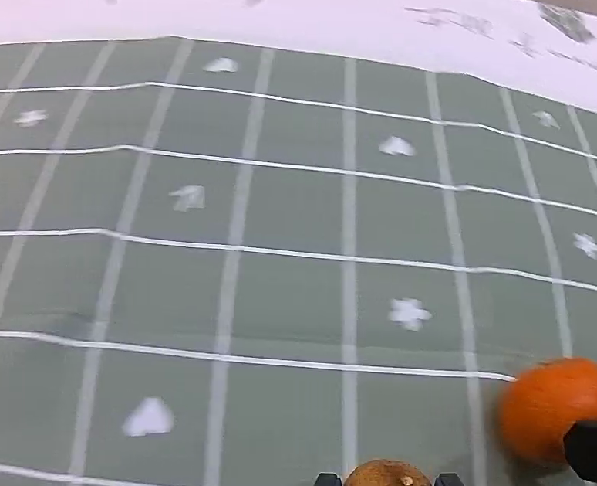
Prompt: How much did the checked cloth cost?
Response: The photo doesn't show what the cloth cost, so I can't tell.

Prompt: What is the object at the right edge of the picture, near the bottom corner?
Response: An orange citrus fruit

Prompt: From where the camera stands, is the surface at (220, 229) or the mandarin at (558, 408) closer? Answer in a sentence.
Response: Of the surface at (220, 229) and the mandarin at (558, 408), the one in front from the camera's view is the mandarin at (558, 408).

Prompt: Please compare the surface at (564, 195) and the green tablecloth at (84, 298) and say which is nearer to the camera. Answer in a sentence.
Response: Between the surface at (564, 195) and the green tablecloth at (84, 298), the one more in the foreground is the green tablecloth at (84, 298).

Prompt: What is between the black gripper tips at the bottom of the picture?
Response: A round, brownish-orange object, maybe a fruit

